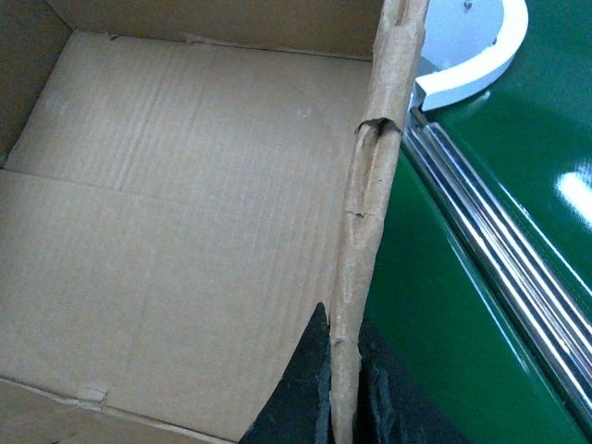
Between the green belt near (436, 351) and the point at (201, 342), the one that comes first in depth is the point at (201, 342).
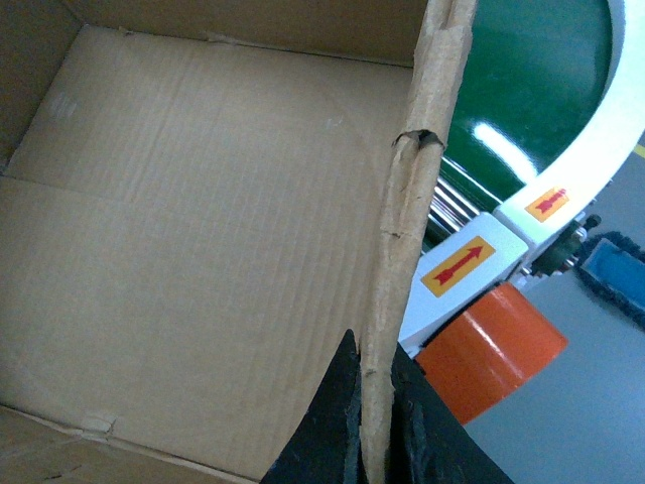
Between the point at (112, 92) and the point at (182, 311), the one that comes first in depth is the point at (182, 311).
